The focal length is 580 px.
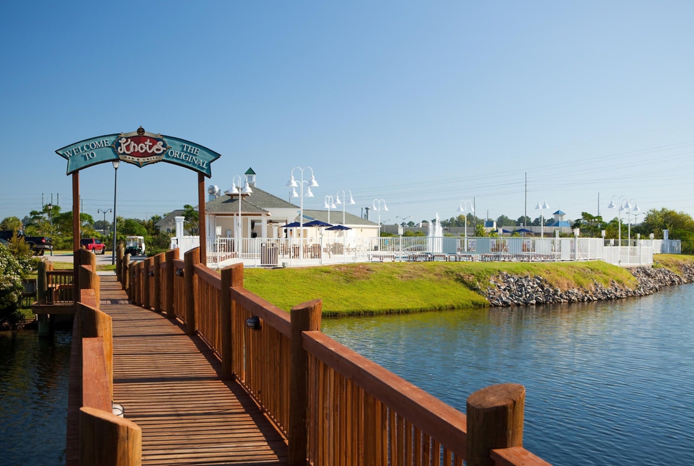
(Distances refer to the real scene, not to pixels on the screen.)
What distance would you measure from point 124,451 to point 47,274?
1867 cm

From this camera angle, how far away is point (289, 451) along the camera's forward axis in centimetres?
454

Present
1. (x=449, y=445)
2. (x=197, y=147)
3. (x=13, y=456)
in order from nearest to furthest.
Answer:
(x=449, y=445) → (x=13, y=456) → (x=197, y=147)

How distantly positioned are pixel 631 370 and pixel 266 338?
1387 centimetres

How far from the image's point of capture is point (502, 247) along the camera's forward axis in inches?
1556

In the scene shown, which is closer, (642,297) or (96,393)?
(96,393)

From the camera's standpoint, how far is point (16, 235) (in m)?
29.6

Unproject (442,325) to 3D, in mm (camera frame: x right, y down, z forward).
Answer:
(3845, 3714, 23406)

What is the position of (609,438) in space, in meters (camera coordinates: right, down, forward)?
(4.85, 3.80, 10.77)

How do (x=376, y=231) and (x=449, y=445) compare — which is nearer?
(x=449, y=445)

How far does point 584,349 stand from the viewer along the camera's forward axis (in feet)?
62.4

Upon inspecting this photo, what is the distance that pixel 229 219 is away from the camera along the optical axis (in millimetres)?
38688

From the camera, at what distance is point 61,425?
11.4 m

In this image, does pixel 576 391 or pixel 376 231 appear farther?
pixel 376 231

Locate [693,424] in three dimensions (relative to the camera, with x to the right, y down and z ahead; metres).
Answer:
(6.92, 3.83, 11.66)

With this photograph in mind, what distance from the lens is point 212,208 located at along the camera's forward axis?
36.2 m

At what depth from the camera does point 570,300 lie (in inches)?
1298

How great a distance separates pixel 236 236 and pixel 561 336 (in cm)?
1815

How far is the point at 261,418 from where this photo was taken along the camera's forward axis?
5605 millimetres

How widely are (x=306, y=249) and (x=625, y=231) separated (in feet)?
178

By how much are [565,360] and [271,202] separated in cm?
2710

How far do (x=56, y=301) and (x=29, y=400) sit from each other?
6814 millimetres

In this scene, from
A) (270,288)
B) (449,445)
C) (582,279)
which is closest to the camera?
(449,445)
